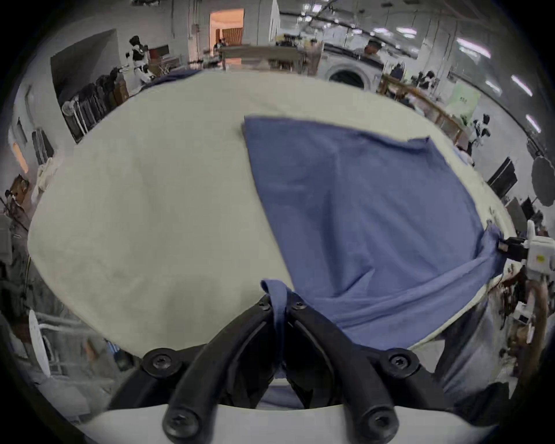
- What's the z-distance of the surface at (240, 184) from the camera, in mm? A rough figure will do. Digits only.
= 189
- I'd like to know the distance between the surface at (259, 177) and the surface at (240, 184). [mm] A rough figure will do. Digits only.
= 25
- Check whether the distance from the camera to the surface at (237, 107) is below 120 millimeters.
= no
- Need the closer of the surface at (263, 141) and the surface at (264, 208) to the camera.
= surface at (264, 208)
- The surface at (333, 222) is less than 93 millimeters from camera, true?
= no
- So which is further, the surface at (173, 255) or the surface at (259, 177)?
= surface at (259, 177)
